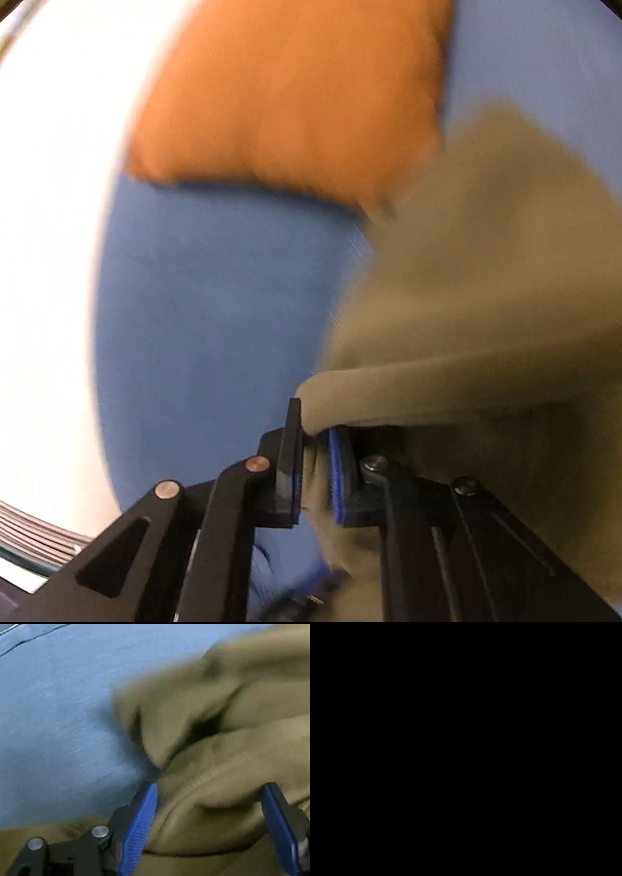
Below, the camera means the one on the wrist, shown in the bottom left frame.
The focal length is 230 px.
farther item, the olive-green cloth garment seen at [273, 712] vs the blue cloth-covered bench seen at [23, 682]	blue cloth-covered bench
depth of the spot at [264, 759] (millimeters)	109
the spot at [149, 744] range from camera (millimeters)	144
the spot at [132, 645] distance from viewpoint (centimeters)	24.2
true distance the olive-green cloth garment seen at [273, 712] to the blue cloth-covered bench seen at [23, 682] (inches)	9.5
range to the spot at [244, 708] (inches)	4.6
